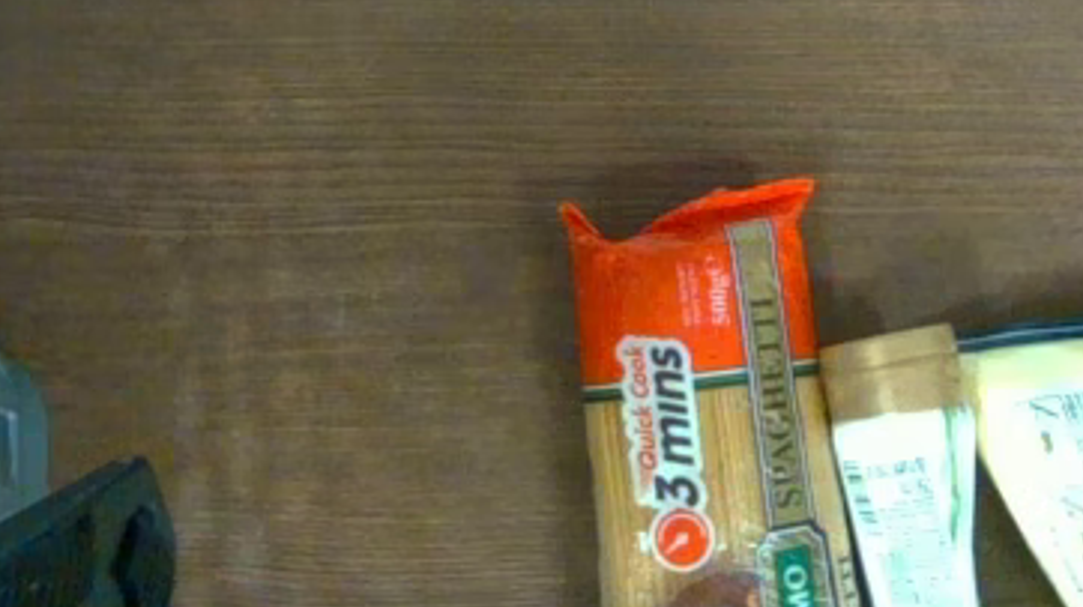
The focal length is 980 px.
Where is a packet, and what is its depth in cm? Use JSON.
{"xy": [728, 584], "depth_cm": 31.2}
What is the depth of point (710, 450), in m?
0.32
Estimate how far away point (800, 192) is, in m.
0.36
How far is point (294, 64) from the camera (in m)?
0.38
